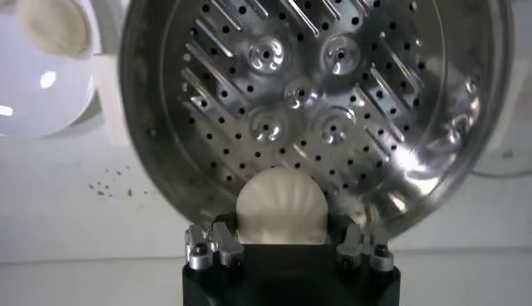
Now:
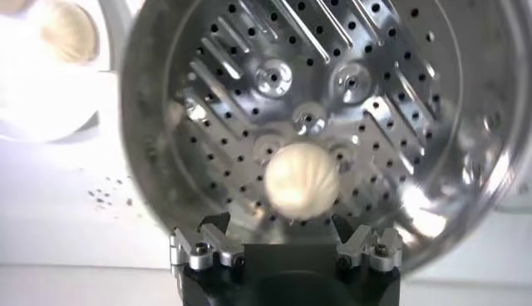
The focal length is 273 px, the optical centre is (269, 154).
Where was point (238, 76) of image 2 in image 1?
[231, 55]
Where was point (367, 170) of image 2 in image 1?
[360, 140]
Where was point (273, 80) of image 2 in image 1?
[266, 56]
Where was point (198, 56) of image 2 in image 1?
[192, 37]
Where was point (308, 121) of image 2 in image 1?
[301, 96]
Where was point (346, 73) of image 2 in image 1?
[335, 46]
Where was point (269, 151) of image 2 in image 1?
[265, 127]
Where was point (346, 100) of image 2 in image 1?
[336, 72]
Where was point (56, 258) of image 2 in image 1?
[61, 253]
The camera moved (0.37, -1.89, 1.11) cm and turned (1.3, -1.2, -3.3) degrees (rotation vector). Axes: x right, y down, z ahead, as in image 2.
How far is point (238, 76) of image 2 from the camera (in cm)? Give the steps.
Same point in image 1: (231, 55)
Lens distortion: small
Without the rotation = (231, 55) rotated by (-1.3, 1.2, 3.3) degrees = (243, 60)
Parallax in y = 60 - 76 = -16 px
Pixels from centre = 60 - 154 = -94 px
Depth = (focal length * move down - pixels from centre * move ahead) / parallax = (273 * (-1.89) - (-94) * 1.11) / (-16) = (-515.97 - (-104.34)) / (-16) = -411.63 / (-16) = 25.7 cm
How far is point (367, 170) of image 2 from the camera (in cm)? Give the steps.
Same point in image 1: (360, 140)
Lens distortion: small
Without the rotation = (360, 140) rotated by (-1.3, 1.2, 3.3) degrees = (367, 152)
Parallax in y = 152 - 170 = -18 px
Pixels from centre = 152 - 154 = -2 px
Depth = (focal length * move down - pixels from centre * move ahead) / parallax = (273 * (-1.89) - (-2) * 1.11) / (-18) = (-515.97 - (-2.22)) / (-18) = -513.75 / (-18) = 28.5 cm
